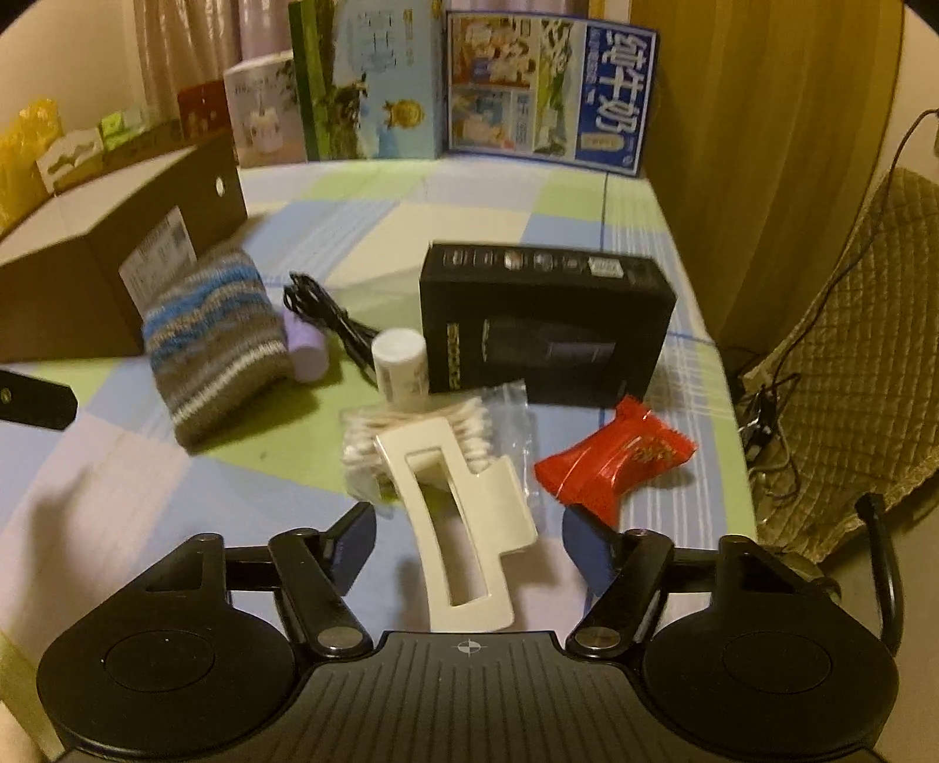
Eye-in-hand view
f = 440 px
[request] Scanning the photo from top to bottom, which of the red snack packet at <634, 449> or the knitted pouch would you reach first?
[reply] The knitted pouch
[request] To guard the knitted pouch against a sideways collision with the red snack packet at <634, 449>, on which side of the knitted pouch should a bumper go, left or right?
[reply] Right
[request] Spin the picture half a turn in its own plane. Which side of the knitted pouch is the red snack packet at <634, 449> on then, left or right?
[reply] Left
